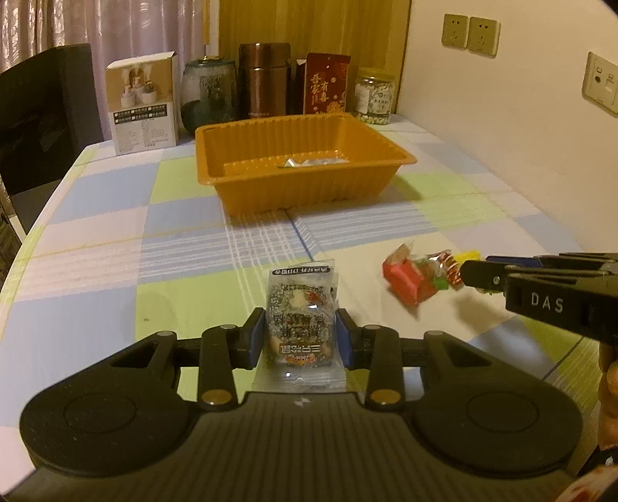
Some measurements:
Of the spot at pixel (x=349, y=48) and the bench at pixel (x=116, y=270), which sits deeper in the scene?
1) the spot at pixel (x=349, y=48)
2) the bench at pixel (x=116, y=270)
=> 1)
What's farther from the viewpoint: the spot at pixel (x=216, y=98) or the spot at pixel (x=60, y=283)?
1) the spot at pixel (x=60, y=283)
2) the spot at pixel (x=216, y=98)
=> 2)
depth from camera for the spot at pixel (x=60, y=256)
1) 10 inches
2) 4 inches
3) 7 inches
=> 1)
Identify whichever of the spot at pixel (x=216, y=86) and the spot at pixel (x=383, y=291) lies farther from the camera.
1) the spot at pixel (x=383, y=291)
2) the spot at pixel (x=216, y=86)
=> 2)
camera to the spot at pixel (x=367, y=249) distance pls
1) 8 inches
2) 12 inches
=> 2)
